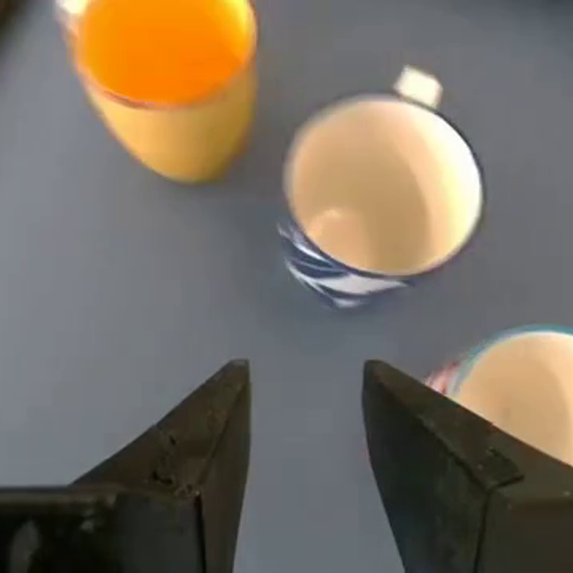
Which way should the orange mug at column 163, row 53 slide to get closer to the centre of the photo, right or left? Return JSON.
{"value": "right"}

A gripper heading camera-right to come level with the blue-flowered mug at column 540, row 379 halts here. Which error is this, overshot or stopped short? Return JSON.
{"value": "stopped short"}

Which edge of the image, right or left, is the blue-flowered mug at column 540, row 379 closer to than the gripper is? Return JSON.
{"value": "right"}

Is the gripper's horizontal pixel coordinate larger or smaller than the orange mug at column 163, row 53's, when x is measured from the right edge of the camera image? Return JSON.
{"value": "smaller"}

